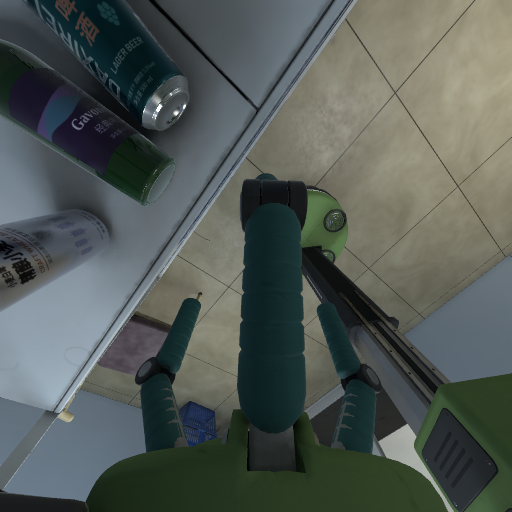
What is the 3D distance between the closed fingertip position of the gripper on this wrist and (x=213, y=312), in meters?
1.576

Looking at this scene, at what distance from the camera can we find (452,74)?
108.7 centimetres

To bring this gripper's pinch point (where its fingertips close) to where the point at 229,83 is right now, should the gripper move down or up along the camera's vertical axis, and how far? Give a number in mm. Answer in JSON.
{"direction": "up", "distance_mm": 212}

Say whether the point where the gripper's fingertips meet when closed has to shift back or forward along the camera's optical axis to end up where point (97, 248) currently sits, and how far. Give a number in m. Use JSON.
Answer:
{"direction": "forward", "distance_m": 0.120}

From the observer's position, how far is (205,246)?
136.5 centimetres

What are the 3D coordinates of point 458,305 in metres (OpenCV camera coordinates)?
(1.778, 0.435, 1.692)

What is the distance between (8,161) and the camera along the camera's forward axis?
23.4 cm

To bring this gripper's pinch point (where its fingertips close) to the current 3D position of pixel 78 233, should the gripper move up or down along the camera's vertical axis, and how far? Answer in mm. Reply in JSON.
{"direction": "up", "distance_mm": 39}

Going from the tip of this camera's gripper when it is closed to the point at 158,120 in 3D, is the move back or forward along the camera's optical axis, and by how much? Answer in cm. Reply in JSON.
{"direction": "forward", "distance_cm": 7.5}

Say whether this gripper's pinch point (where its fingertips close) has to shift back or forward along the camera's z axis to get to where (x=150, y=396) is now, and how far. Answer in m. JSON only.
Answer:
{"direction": "back", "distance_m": 0.042}

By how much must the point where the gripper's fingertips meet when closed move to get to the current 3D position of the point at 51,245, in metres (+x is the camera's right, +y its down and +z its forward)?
(-0.203, -0.023, 0.058)

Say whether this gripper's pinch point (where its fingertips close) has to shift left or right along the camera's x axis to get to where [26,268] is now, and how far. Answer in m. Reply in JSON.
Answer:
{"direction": "left", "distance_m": 0.199}

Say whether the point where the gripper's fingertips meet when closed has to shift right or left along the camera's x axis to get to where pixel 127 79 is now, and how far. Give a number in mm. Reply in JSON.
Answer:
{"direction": "left", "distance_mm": 114}

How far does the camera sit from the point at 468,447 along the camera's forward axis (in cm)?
22.1

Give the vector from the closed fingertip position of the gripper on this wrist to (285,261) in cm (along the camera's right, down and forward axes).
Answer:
(0.3, -1.2, -9.0)

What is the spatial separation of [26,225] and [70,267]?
0.053m

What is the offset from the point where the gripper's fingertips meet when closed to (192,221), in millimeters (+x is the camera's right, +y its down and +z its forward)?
(-96, -63, 152)

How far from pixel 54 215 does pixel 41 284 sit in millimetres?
85

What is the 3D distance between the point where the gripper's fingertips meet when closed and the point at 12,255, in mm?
204

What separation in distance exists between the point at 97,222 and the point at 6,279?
122 mm
